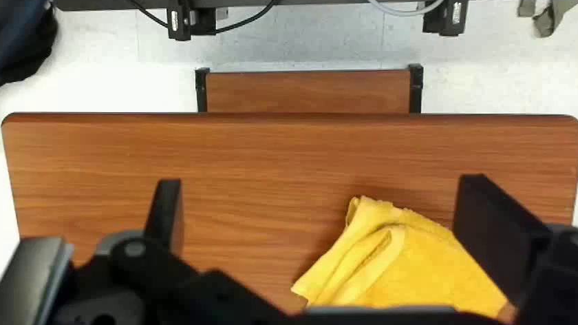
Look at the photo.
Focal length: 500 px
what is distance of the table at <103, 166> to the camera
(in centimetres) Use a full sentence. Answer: The table at <103, 166> lies at roughly 55 centimetres from the camera.
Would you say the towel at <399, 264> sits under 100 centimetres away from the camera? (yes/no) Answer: Yes
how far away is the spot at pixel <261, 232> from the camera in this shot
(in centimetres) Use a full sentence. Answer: The z-distance from the camera to the spot at pixel <261, 232> is 56 centimetres.
